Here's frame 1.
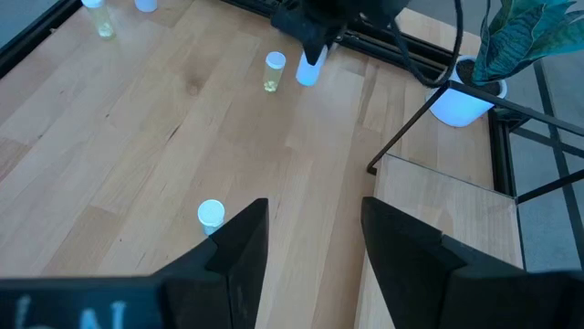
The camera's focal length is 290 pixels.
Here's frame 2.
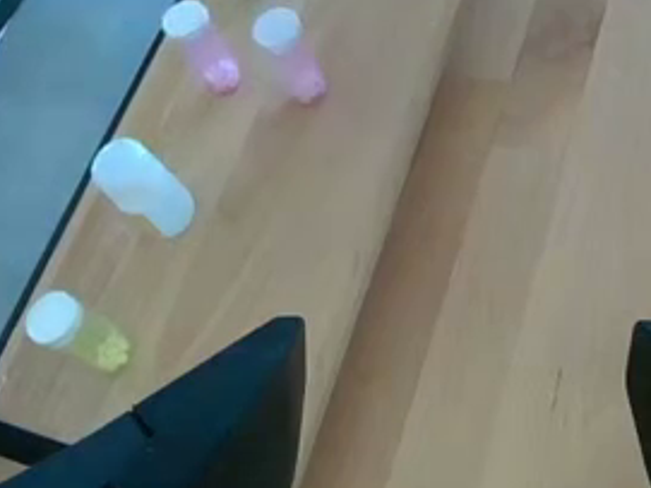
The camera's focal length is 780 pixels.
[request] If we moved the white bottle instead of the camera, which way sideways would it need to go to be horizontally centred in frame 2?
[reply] Right.
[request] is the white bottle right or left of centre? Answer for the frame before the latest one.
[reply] Left.
